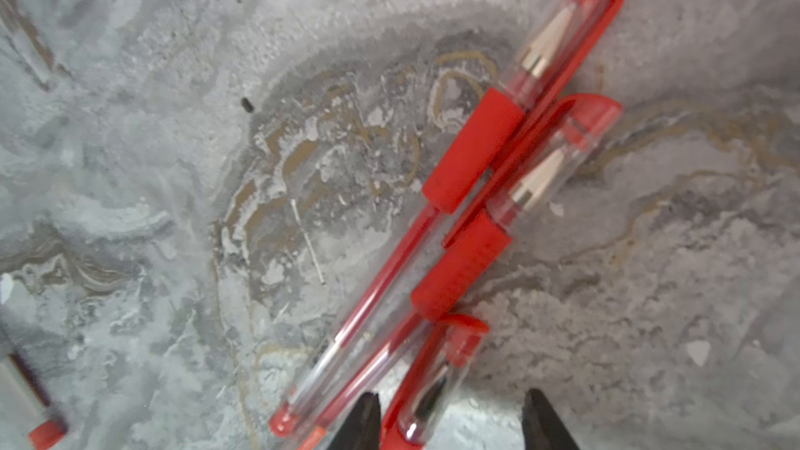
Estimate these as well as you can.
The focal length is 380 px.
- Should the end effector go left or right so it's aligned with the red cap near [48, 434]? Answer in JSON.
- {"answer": "left"}
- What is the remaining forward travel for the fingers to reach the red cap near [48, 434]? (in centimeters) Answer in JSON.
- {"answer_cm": 3.0}
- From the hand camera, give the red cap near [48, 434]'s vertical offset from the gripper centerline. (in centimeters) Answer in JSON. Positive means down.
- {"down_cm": 5.3}
